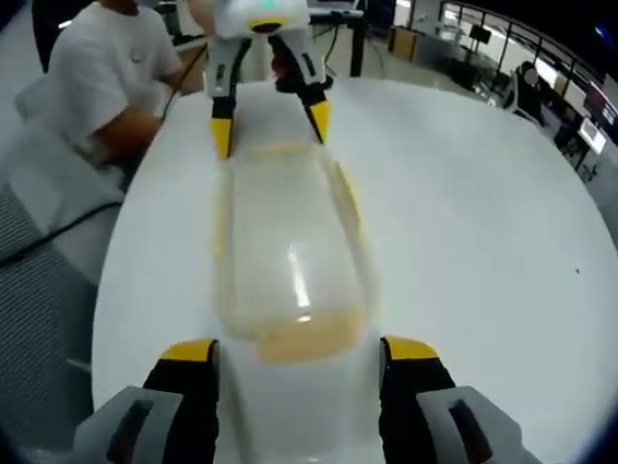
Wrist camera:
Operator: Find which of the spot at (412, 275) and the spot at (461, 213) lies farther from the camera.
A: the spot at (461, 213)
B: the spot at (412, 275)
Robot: A
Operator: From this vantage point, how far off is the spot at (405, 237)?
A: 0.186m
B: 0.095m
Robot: A
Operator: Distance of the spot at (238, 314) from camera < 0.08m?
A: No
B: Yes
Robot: A
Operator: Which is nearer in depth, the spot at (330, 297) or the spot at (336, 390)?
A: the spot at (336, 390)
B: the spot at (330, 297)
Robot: A
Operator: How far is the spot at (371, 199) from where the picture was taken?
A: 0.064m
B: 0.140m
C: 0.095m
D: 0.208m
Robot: D
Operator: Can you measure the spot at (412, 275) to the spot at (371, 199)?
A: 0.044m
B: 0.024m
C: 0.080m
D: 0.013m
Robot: C
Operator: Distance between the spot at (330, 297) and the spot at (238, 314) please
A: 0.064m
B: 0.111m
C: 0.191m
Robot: A
